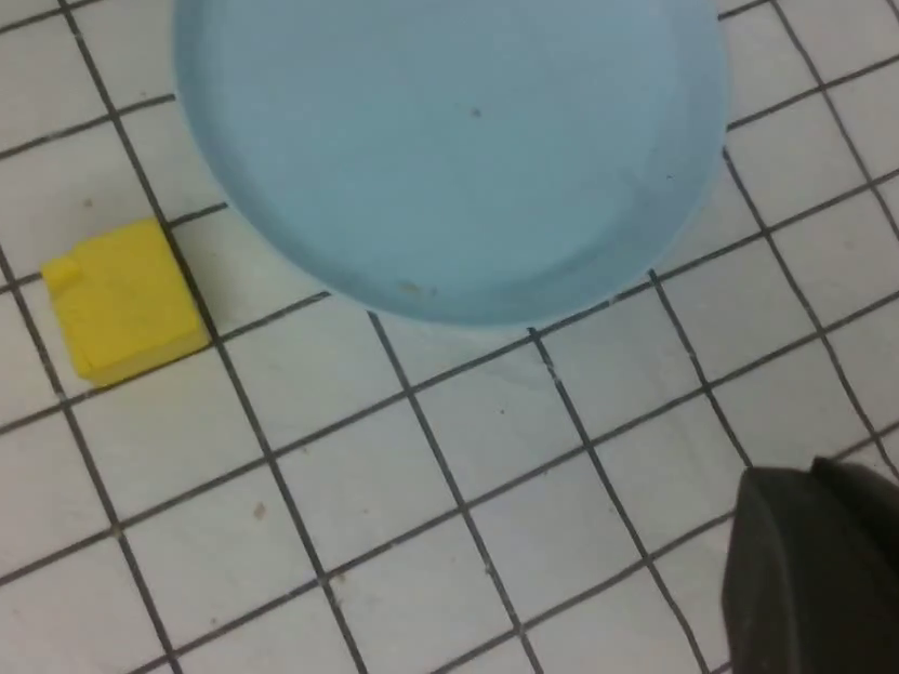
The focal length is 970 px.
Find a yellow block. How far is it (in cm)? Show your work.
Position in the image: (123, 302)
Edges: (95, 236), (148, 370)
Span in the image = sqrt((148 - 95)^2 + (370 - 236)^2) = 144 px
True span: about 4.3 cm
Depth = focal length * true span / span in the image = 970 * 4.3 / 144 = 29.0 cm
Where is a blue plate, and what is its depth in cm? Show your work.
Position in the image: (446, 91)
Edges: (182, 112), (727, 112)
Span in the image = 727 - 182 = 545 px
True span: about 19.3 cm
Depth = focal length * true span / span in the image = 970 * 19.3 / 545 = 34.4 cm
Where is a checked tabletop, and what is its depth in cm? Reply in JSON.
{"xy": [401, 501], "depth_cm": 31.2}
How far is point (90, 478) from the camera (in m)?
0.296
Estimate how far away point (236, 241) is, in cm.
31.9
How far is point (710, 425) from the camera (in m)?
0.339
